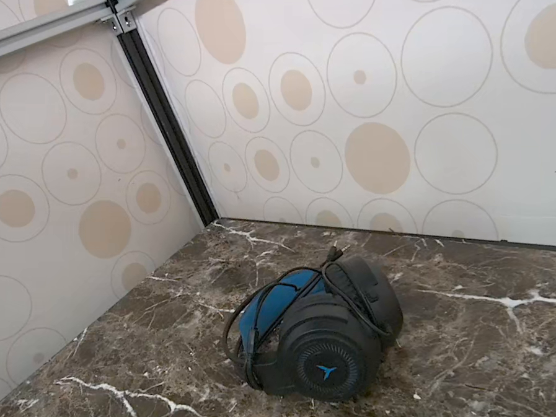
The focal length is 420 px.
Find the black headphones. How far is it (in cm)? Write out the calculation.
Location: (323, 318)
Edge pixels: (246, 382), (392, 288)
Size in pixels = √((392 − 246)² + (382 − 288)²) = 174 px
Physical size ≈ 17.3 cm
Depth = focal length × physical size / size in pixels = 420 × 17.3 / 174 = 41.8 cm
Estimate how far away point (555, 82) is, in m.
0.43
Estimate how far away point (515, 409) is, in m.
0.35
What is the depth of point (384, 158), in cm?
60.8
